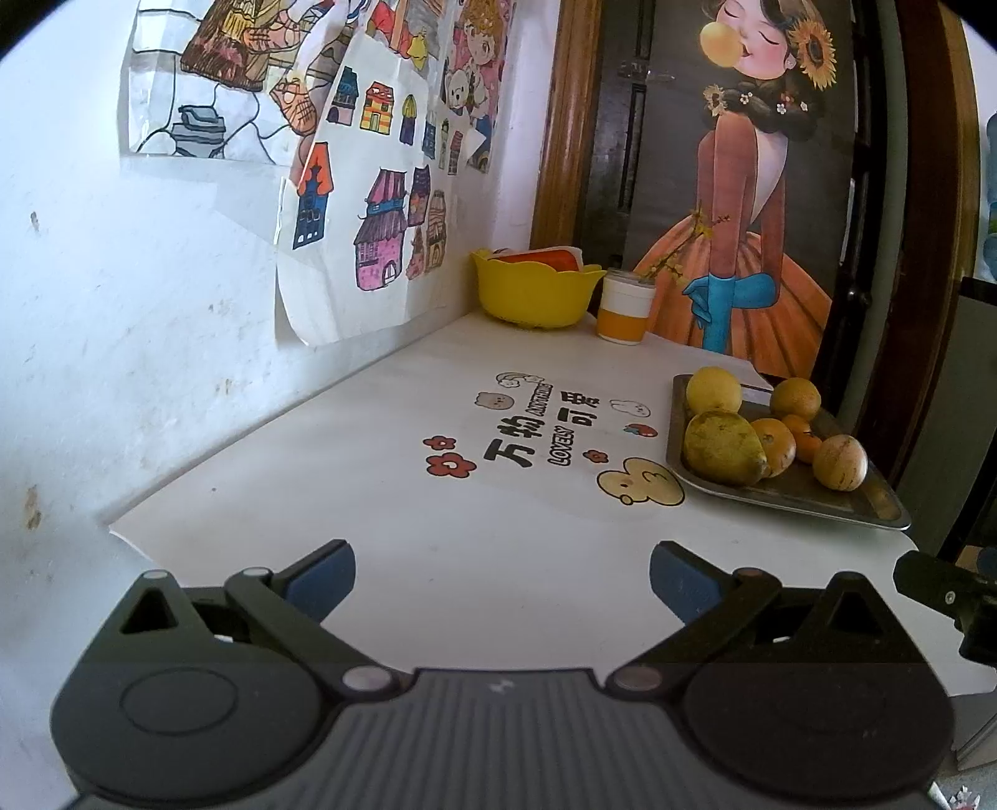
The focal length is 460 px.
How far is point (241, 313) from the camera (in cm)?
25.1
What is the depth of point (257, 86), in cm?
18.8
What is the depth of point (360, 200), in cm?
33.4
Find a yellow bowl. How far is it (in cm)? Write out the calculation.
Location: (528, 293)
Edges: (478, 285), (589, 299)
Span in the image = sqrt((589 - 478)^2 + (299 - 285)^2) = 112 px
Actual span: about 16.6 cm
Depth = focal length * actual span / span in the image = 460 * 16.6 / 112 = 68.2 cm
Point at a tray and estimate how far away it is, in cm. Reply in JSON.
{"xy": [873, 505], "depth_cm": 28.1}
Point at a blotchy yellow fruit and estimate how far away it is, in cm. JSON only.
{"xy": [715, 389], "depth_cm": 39.8}
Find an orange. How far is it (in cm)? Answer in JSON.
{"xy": [797, 397], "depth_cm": 41.2}
